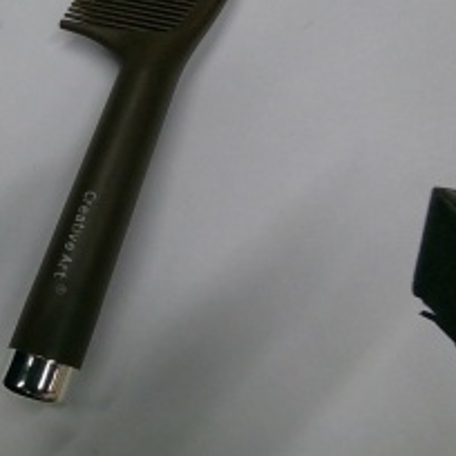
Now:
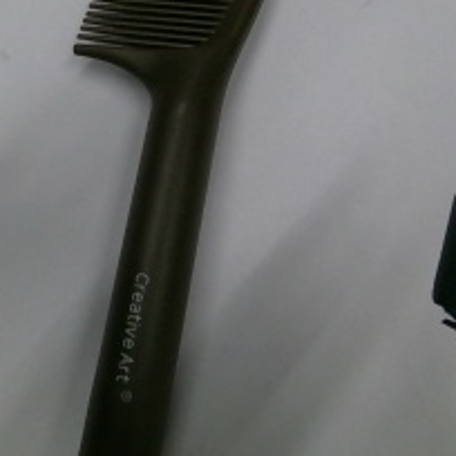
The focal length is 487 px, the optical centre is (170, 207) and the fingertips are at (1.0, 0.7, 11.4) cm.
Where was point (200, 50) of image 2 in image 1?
[166, 33]
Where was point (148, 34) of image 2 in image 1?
[124, 19]
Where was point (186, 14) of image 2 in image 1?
[159, 6]
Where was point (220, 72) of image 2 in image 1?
[180, 52]
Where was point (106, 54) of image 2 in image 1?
[87, 31]
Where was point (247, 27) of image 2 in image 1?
[207, 24]
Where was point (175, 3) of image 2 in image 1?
out of view
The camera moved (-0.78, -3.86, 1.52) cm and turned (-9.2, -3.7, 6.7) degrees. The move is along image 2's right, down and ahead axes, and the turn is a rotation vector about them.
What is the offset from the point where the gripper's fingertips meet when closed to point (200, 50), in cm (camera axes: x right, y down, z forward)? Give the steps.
Match in image 1: (166, 33)
Lens distortion: small
With the camera's turn undone = (166, 33) rotated by (9.2, 3.7, -6.7) degrees = (172, -61)
Shift in y = -61 − 50 = -111 px
Pixels from centre = -61 − 207 = -268 px
Depth = (focal length × move down − pixels from centre × move ahead) / shift = (487 × (-3.86) − (-268) × 1.52) / (-111) = (-1879.82 − (-407.36)) / (-111) = -1472.46 / (-111) = 13.3 cm
Right of the camera = (x − centre x) × depth / focal length = (200 − 170) × 13.3 / 487 = 0.8 cm
Down from the camera = (y − centre y) × depth / focal length = (50 − 207) × 13.3 / 487 = -4.3 cm
From the fingertips = (right, down, depth) − fingertips = (0.8, -4.3, 13.3) − (1.0, 0.7, 11.4) = (-0.2, -5.0, 1.9) cm
Between the fingers? no
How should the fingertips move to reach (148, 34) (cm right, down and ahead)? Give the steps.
Match in image 1: (124, 19)
Lens distortion: small
With the camera's turn undone = (124, 19) rotated by (9.2, 3.7, -6.7) degrees = (125, -71)
Shift in y = -71 − 34 = -105 px
Pixels from centre = -71 − 207 = -278 px
Depth = (focal length × move down − pixels from centre × move ahead) / shift = (487 × (-3.86) − (-278) × 1.52) / (-105) = (-1879.82 − (-422.56)) / (-105) = -1457.26 / (-105) = 13.9 cm
Right of the camera = (x − centre x) × depth / focal length = (148 − 170) × 13.9 / 487 = -0.6 cm
Down from the camera = (y − centre y) × depth / focal length = (34 − 207) × 13.9 / 487 = -4.9 cm
From the fingertips = (right, down, depth) − fingertips = (-0.6, -4.9, 13.9) − (1.0, 0.7, 11.4) = (-1.6, -5.6, 2.5) cm
Between the fingers? no
